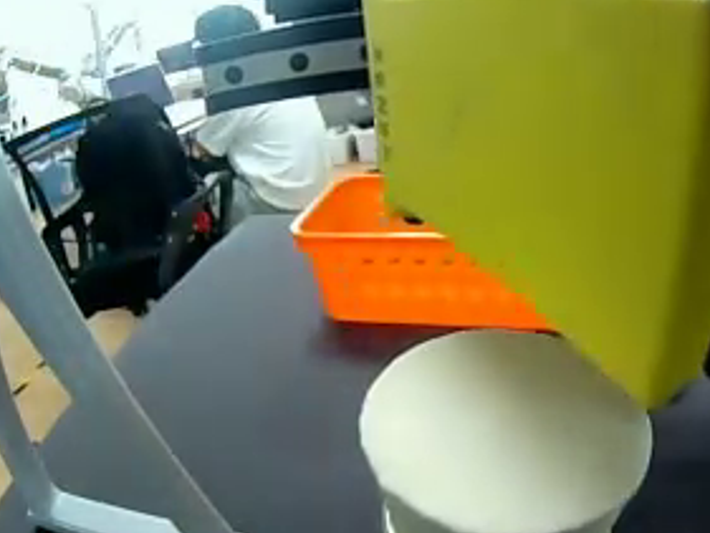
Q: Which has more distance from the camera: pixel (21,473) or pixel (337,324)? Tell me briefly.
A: Pixel (337,324) is the more distant one.
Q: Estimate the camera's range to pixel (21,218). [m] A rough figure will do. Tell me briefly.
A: 0.18 m or so.
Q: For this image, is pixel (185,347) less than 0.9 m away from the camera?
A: yes
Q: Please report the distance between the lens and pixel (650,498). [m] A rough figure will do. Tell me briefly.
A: Around 0.25 m.
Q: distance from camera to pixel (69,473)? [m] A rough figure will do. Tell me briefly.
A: The camera is 0.34 m from pixel (69,473).
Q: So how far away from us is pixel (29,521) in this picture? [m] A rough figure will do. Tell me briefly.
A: Approximately 0.29 m.
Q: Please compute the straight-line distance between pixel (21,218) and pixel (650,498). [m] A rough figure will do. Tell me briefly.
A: My estimate is 0.35 m.
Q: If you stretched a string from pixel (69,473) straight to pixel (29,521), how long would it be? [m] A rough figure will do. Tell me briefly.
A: 0.05 m or so.
